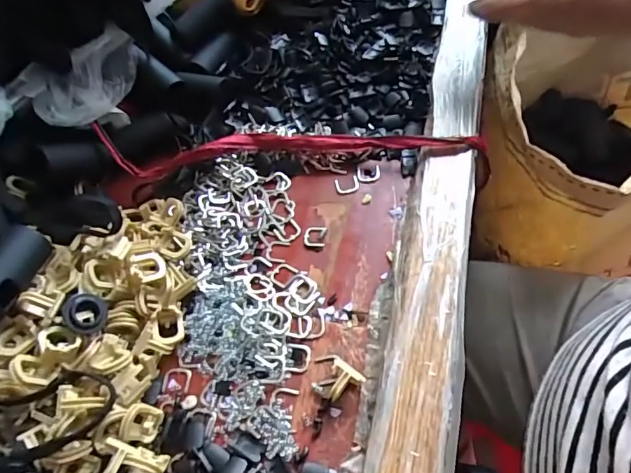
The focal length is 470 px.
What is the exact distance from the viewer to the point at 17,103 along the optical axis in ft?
1.200

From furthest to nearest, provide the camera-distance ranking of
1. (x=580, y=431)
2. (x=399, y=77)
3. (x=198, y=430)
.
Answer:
1. (x=399, y=77)
2. (x=198, y=430)
3. (x=580, y=431)

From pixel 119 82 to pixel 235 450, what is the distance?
32.6 cm

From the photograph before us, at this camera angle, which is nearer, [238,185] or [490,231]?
[238,185]

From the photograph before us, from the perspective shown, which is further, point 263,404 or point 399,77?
point 399,77

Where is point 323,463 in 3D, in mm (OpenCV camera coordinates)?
(5, 137, 283)

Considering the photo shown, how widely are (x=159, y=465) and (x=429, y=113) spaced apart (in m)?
0.343

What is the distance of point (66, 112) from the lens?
15.21 inches

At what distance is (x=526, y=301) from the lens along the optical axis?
0.429m

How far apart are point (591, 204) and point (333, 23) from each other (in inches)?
11.77

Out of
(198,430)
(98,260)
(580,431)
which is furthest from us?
(98,260)

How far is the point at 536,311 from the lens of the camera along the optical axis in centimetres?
42.0

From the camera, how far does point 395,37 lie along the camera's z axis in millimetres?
481

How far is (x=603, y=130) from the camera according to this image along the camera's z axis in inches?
27.27

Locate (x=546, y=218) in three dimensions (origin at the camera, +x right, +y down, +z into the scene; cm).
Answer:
(22.4, -1.8, 45.7)

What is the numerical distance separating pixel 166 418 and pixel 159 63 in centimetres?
31.7

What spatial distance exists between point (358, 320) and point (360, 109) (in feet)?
0.666

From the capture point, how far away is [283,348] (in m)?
0.323

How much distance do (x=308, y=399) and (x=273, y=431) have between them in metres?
0.029

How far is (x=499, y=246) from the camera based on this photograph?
57.7 cm

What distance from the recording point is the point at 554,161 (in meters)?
0.406

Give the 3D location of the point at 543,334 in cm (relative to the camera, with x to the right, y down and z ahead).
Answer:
(19.6, 8.4, 40.5)

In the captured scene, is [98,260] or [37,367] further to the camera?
[98,260]
